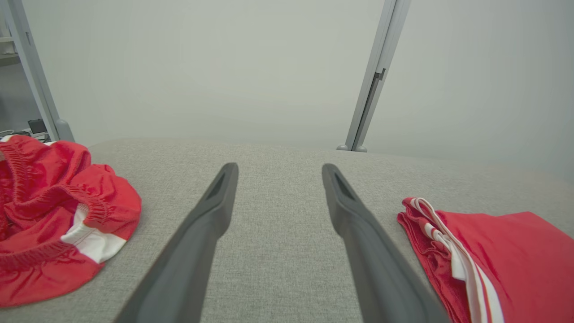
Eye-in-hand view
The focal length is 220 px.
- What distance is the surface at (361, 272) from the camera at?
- about 6.2 cm
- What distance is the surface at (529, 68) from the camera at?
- about 63.9 cm
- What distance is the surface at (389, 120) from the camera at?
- about 73.4 cm
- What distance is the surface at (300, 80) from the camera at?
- about 66.3 cm
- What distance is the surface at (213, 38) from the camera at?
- about 60.4 cm
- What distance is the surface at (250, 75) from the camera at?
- about 65.4 cm
